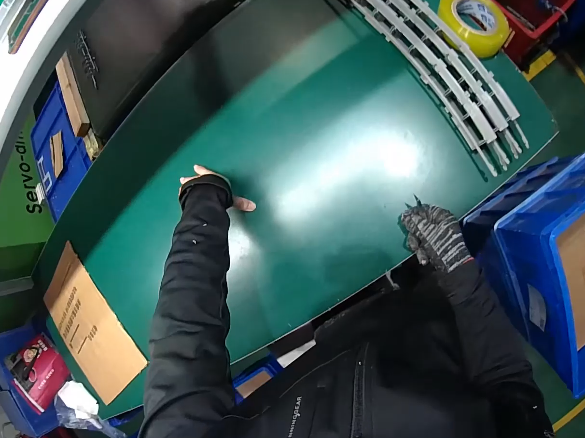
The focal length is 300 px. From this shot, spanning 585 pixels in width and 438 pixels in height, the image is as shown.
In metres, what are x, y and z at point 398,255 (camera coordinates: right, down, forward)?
(0.171, 0.056, 0.453)

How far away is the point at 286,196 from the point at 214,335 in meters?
0.28

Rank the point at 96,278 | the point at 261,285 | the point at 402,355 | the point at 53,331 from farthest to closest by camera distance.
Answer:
the point at 53,331
the point at 96,278
the point at 261,285
the point at 402,355

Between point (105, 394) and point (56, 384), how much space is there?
0.27 m

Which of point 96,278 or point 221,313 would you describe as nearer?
point 221,313

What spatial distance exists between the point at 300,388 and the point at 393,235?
29.2 cm

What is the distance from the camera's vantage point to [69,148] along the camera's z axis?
750 millimetres

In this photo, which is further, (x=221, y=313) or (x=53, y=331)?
(x=53, y=331)

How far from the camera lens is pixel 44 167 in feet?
2.66

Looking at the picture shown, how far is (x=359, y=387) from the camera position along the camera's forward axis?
222 millimetres

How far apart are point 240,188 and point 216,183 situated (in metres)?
0.12

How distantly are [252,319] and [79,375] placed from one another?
74.0 centimetres

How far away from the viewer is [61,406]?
0.78 meters

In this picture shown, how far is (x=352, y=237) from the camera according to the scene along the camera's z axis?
47.4 cm

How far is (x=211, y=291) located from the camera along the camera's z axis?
1.089 feet

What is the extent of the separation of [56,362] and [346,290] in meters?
1.01

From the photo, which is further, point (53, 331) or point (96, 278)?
point (53, 331)

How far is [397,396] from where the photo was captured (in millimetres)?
198

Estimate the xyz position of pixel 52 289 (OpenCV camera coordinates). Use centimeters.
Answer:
(-76.3, 21.4, 69.2)

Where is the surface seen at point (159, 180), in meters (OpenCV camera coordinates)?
(-0.271, -0.083, 0.561)

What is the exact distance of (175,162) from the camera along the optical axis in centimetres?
55.1

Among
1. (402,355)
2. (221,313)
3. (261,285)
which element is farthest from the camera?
(261,285)

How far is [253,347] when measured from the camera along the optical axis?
20.66 inches
